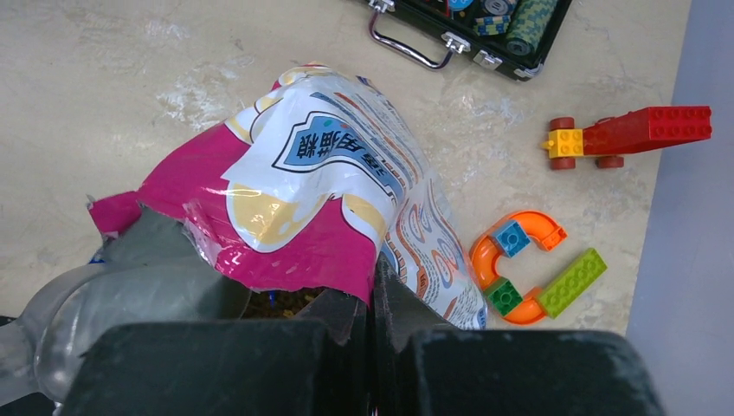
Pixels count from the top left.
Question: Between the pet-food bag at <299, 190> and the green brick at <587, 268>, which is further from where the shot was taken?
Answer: The green brick.

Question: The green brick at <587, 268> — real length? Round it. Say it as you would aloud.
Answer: Ten centimetres.

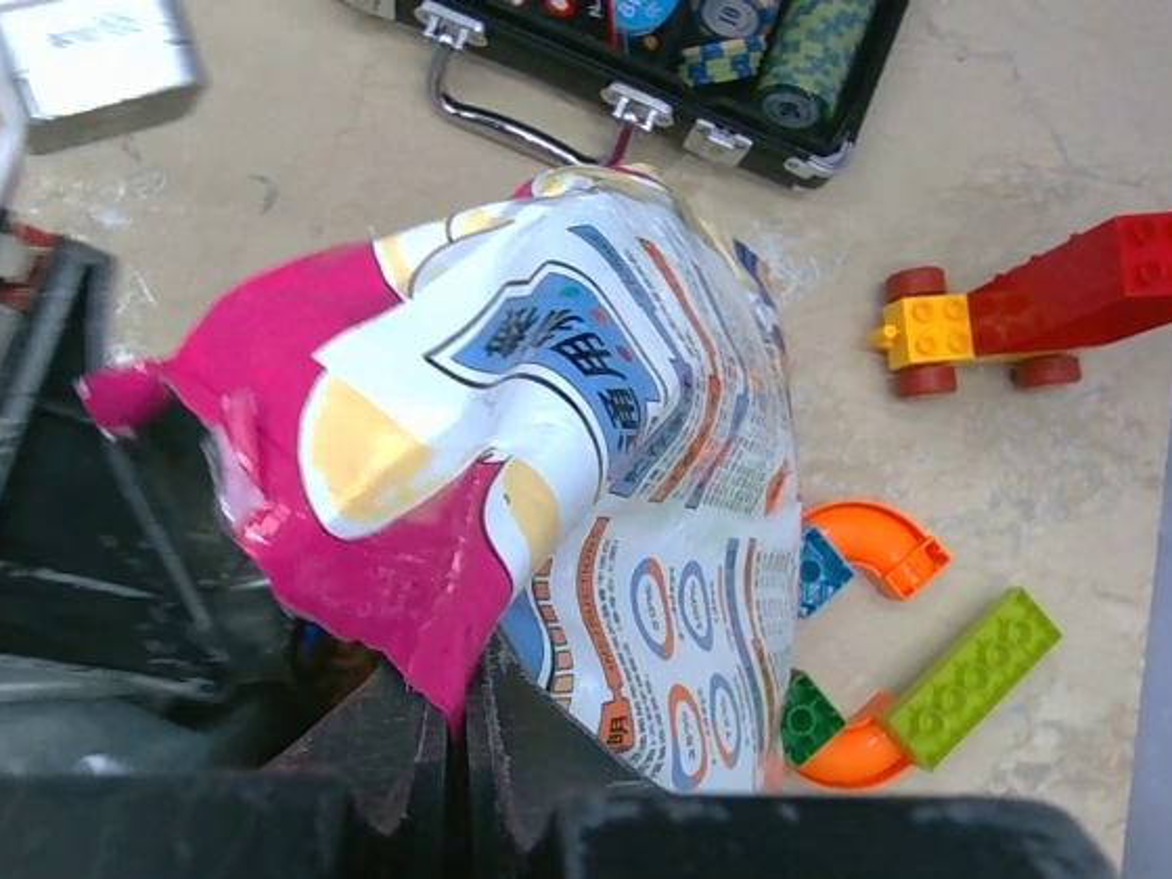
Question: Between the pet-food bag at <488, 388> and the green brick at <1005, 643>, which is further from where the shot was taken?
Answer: The green brick.

